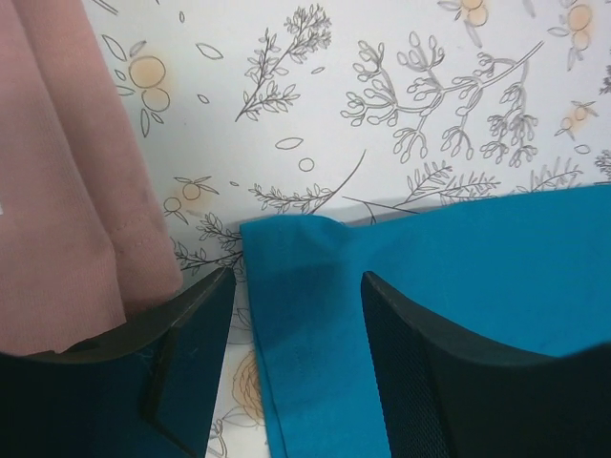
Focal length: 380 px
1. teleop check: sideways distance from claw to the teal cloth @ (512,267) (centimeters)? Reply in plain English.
With respect to the gripper tips, the lateral displacement of the teal cloth @ (512,267) is 10.7 cm right.
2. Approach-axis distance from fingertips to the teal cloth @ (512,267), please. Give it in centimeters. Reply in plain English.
Only counting the approach direction, the teal cloth @ (512,267) is forward of the fingertip plane by 2.3 cm.
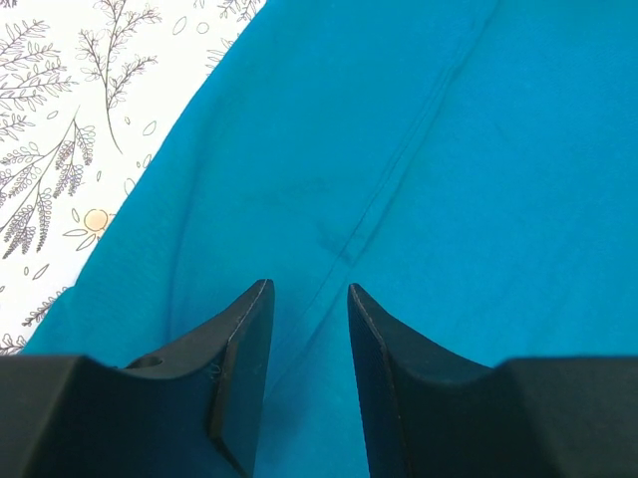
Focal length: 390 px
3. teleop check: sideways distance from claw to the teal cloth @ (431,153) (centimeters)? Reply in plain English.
With respect to the gripper tips, the lateral displacement of the teal cloth @ (431,153) is 6.4 cm right.
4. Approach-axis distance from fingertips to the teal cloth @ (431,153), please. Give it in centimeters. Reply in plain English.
Only counting the approach direction, the teal cloth @ (431,153) is forward of the fingertip plane by 8.6 cm.
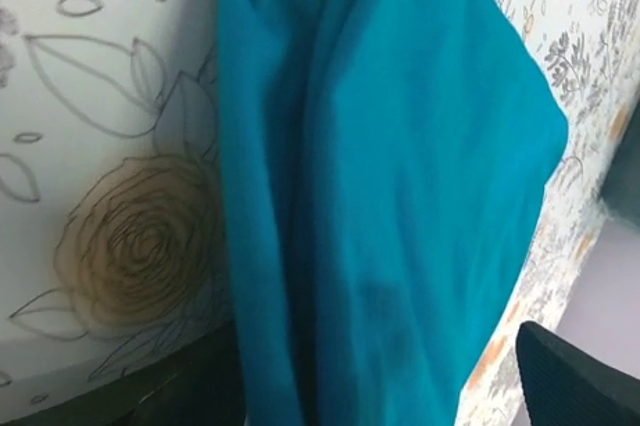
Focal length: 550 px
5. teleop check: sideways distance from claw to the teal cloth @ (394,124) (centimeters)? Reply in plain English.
With respect to the gripper tips, the lateral displacement of the teal cloth @ (394,124) is 0.3 cm right.
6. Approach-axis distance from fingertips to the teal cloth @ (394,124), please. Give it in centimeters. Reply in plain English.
Only counting the approach direction, the teal cloth @ (394,124) is forward of the fingertip plane by 3.3 cm.
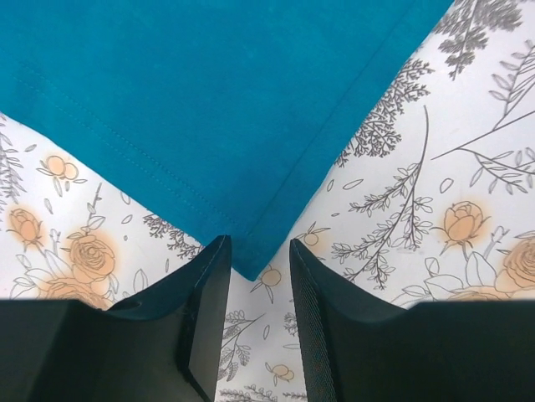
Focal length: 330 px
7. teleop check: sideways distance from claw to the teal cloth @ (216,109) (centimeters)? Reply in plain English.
With respect to the gripper tips, the lateral displacement of the teal cloth @ (216,109) is 1.8 cm left.
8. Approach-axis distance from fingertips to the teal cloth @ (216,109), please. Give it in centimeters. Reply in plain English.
Only counting the approach direction, the teal cloth @ (216,109) is forward of the fingertip plane by 3.8 cm.
